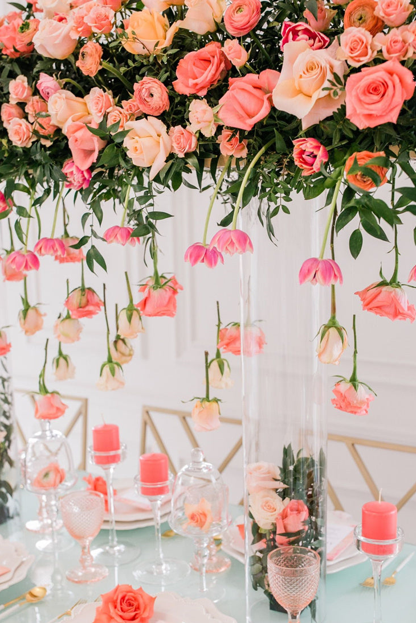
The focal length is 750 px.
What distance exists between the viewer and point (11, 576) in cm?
156

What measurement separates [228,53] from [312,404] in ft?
1.99

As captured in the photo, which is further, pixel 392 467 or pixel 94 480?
pixel 392 467

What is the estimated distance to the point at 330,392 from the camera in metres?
2.64

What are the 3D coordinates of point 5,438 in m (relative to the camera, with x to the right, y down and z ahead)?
(-0.51, 0.32, 1.86)

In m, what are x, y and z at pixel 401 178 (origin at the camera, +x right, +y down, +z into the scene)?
(0.61, -0.42, 2.35)

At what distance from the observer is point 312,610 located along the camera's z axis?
1341 millimetres

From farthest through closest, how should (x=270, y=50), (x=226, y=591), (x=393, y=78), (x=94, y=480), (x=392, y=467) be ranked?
(x=392, y=467) → (x=94, y=480) → (x=226, y=591) → (x=270, y=50) → (x=393, y=78)

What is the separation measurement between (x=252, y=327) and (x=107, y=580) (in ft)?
2.21

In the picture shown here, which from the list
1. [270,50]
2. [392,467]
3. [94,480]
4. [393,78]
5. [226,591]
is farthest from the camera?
[392,467]

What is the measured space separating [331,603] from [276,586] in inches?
10.2

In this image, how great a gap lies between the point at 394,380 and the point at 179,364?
0.97 meters

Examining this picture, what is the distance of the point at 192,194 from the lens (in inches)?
118

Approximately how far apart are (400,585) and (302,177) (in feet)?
2.87

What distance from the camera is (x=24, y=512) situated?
6.42ft

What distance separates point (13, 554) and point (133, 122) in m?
0.99

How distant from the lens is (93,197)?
1.48m

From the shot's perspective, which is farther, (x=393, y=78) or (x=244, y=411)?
(x=244, y=411)

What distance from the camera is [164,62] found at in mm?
1300

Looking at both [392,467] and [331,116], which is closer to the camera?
[331,116]

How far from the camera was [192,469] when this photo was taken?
152 centimetres

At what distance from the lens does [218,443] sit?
3081 mm

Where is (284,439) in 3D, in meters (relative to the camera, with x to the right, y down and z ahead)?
(0.14, 0.23, 1.34)
